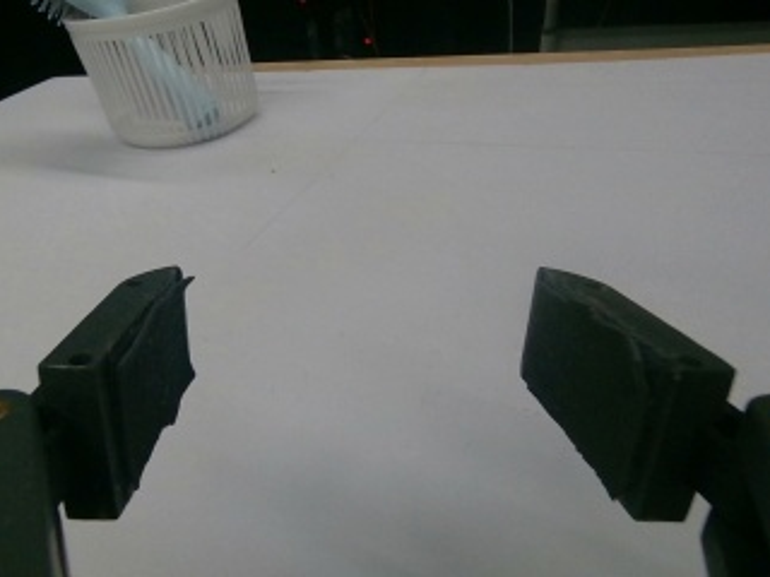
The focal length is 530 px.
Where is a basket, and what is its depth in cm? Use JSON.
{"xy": [164, 54], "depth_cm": 34.4}
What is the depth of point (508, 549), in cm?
13.4
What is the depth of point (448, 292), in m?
0.215
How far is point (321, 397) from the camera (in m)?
0.183
